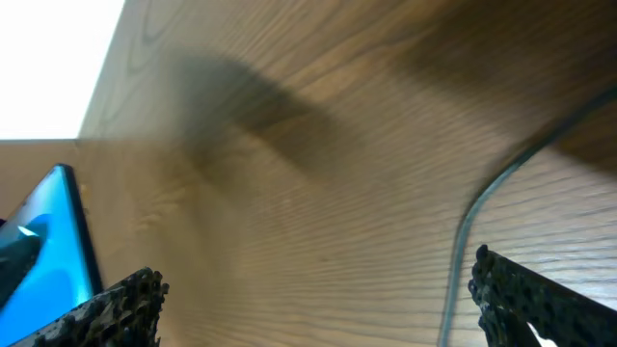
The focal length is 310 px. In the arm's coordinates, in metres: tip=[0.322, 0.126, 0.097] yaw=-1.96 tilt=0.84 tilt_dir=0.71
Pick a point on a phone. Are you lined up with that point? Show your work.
Phone: pixel (61, 283)
Going straight down, the gripper lands at: (446, 224)
Offset right in the picture ≈ -0.119 m
Offset up in the picture ≈ -0.023 m
Picture right, in the arm's axes = (cos(yaw), sin(yaw)) = (cos(-1.96), sin(-1.96)) = (-0.379, -0.925)
Picture up, in the arm's axes = (-sin(yaw), cos(yaw)) = (0.925, -0.379)
Move = offset right × picture right + offset up × picture up = -0.119 × (-0.379, -0.925) + (-0.023) × (0.925, -0.379) = (0.024, 0.119) m
New position = tip + move = (0.322, 0.126) + (0.024, 0.119) = (0.346, 0.245) m
Length of the move = √(0.024² + 0.119²) = 0.121 m
Lined up (within 0.02 m)? 0.121 ≥ 0.02, so no
